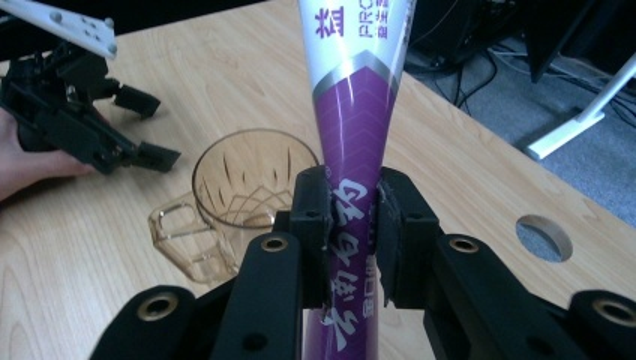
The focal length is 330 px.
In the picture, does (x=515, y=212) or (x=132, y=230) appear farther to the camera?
(x=515, y=212)

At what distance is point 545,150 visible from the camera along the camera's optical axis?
1245mm

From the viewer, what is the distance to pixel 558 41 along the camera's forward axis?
1253 millimetres

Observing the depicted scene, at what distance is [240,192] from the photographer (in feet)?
0.843

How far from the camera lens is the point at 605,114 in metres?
1.468

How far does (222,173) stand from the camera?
0.226m

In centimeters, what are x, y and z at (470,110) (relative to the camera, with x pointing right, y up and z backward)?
(67.1, 30.5, -142.7)

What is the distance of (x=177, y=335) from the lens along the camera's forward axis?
51 mm

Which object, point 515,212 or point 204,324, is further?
point 515,212

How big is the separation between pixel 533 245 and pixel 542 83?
1.667 metres

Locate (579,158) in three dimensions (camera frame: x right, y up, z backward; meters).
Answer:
(1.034, 0.084, -1.276)

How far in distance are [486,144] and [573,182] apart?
110.6 cm

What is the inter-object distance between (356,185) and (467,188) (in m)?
0.289

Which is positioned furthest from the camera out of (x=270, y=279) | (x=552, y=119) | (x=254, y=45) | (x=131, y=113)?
(x=552, y=119)

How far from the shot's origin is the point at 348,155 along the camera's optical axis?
84 millimetres

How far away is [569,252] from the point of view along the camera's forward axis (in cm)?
29.8

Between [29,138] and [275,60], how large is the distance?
29.7 cm

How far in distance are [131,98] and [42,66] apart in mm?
104

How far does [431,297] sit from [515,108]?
1659 millimetres

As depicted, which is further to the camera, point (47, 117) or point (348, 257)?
point (47, 117)

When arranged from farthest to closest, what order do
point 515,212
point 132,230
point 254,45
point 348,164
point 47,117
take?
1. point 254,45
2. point 515,212
3. point 132,230
4. point 47,117
5. point 348,164

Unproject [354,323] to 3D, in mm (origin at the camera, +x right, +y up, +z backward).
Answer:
(11, -42, -94)

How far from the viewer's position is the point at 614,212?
1.120m
